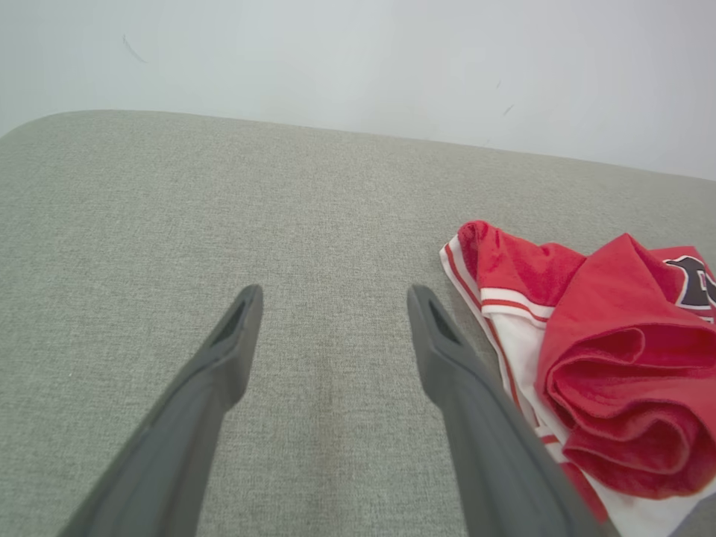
How far back from the lens is the point at (447, 349)? -> Roughly 3.2 in.
Need the closer of the point at (458, 397) and the point at (130, 102) to the camera. -> The point at (458, 397).
Which of these is closer to the viewer: the point at (623, 221) or the point at (541, 318)? -> The point at (541, 318).
Give me the range from the camera to the point at (245, 324). -> Roughly 3.5 in.
how far away is the point at (151, 283) from the camera in this shot -> Roughly 8.0 in.
